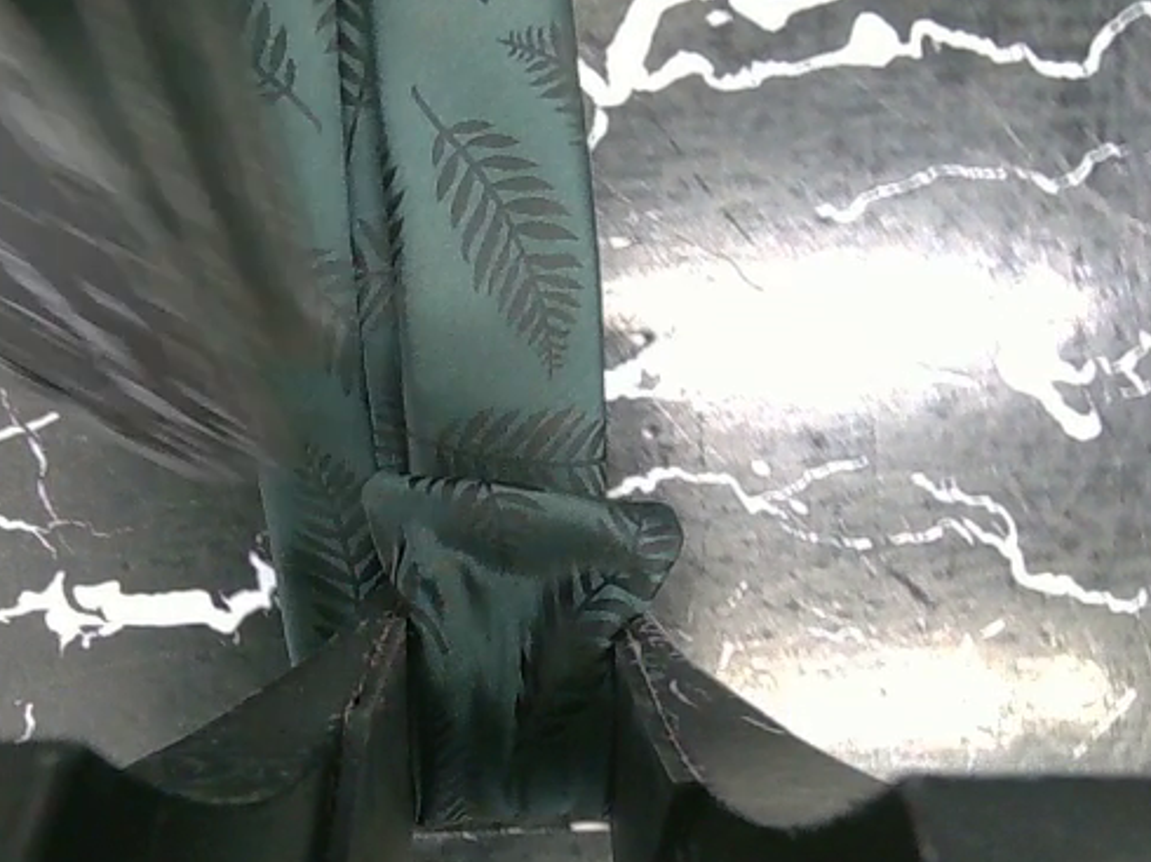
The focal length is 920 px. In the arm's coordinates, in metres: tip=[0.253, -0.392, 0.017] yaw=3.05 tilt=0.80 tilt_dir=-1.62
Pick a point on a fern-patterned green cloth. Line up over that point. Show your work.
Fern-patterned green cloth: at (412, 41)
Where the gripper would land: (520, 608)
Offset right in the image: about -0.017 m
Offset up in the image: about 0.088 m
Image right, in the arm's axes = (cos(yaw), sin(yaw)) = (cos(3.05), sin(3.05)) = (-0.996, 0.091)
Image up, in the arm's axes = (-sin(yaw), cos(yaw)) = (-0.091, -0.996)
Move = offset right * image right + offset up * image up = -0.017 * (-0.996, 0.091) + 0.088 * (-0.091, -0.996) = (0.009, -0.089) m
New position = tip + move = (0.253, -0.392) + (0.009, -0.089) = (0.262, -0.481) m
Distance to move = sqrt(0.009^2 + (-0.089)^2) = 0.089 m
Lined up before the move (within 0.02 m)? 0.089 >= 0.02, so no
